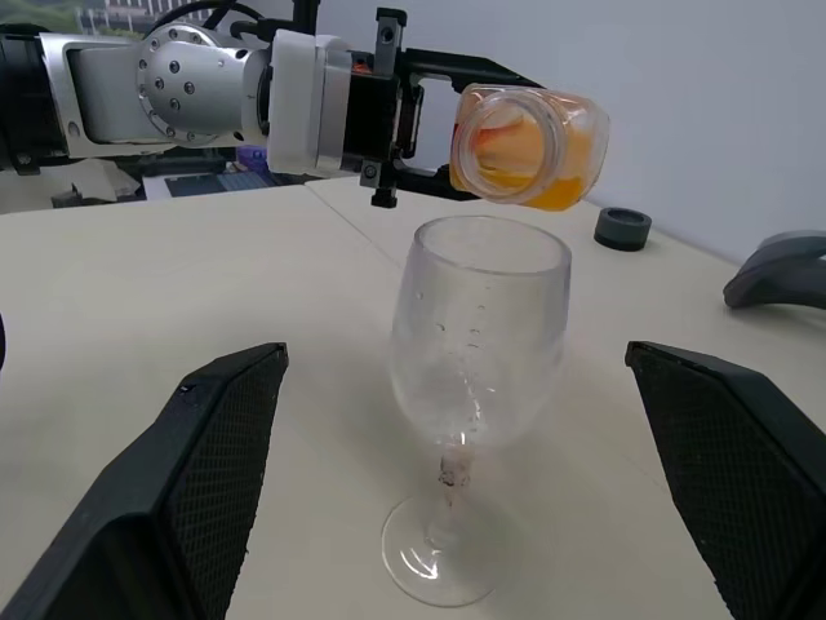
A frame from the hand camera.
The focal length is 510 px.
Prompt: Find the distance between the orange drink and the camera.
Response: Estimated at 20.6cm.

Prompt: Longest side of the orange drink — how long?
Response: I'd guess 6.5cm.

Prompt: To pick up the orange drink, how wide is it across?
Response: 4.6cm or so.

